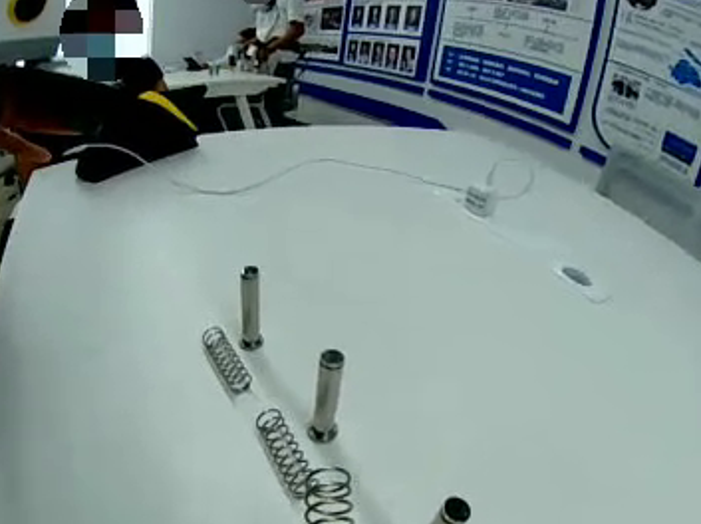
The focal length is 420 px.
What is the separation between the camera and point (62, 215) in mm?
453

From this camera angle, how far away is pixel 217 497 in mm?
175

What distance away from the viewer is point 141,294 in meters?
0.317

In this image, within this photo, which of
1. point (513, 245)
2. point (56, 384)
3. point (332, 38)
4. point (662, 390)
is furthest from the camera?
point (332, 38)

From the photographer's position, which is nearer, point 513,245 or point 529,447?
point 529,447

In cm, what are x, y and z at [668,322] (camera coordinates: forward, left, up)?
(41.8, -40.1, -4.9)

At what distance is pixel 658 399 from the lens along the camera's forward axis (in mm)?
286

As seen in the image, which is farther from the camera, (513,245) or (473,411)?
(513,245)

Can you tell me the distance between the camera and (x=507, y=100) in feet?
7.766

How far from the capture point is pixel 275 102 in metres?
2.590

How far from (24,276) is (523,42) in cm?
264.0

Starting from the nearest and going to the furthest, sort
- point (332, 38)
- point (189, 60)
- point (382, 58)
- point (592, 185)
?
point (592, 185) → point (189, 60) → point (382, 58) → point (332, 38)

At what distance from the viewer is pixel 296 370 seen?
0.862ft

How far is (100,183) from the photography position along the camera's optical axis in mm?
556

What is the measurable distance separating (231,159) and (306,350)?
481mm

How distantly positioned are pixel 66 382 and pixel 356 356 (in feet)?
0.659

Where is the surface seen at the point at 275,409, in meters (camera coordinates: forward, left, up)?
(0.213, 0.041, -0.079)

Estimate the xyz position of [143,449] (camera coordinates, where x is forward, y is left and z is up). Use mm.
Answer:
(191, 113, -97)

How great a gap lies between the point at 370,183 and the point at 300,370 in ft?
1.320

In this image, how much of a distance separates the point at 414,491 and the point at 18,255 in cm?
45.6

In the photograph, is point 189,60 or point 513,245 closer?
point 513,245

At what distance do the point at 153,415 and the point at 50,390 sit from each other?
8.3 centimetres

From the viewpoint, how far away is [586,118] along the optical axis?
6.360 ft
